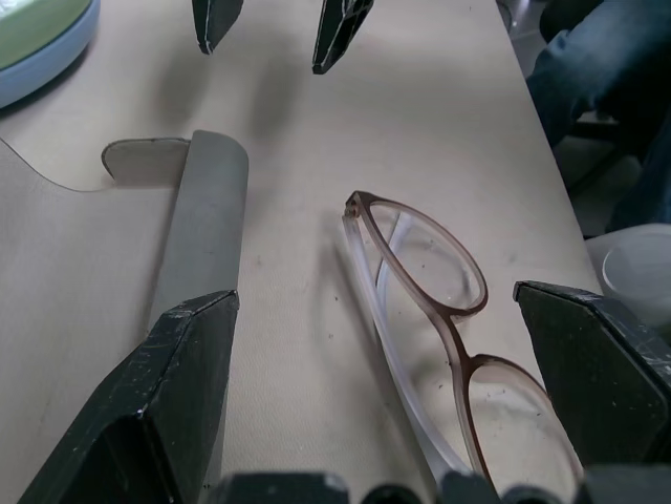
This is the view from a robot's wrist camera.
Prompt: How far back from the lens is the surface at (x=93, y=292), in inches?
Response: 6in.

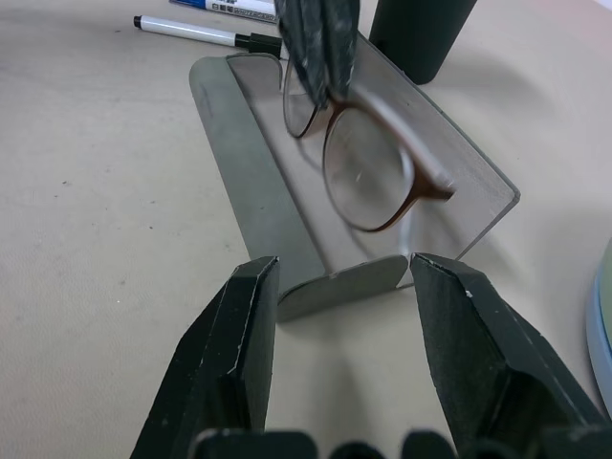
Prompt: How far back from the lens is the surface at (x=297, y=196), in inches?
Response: 8in.

